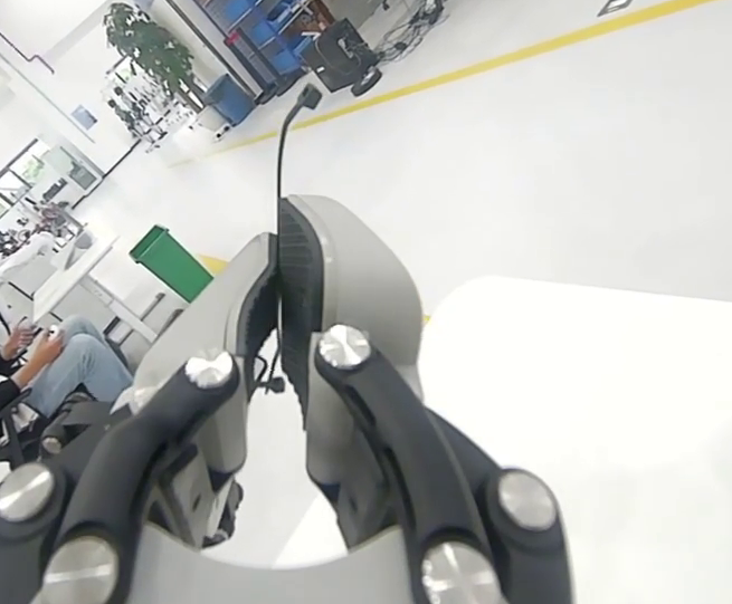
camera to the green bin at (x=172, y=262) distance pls 2513 millimeters
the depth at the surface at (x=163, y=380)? 84 millimeters
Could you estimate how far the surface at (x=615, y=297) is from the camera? 459 millimeters
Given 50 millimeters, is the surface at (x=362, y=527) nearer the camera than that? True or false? false
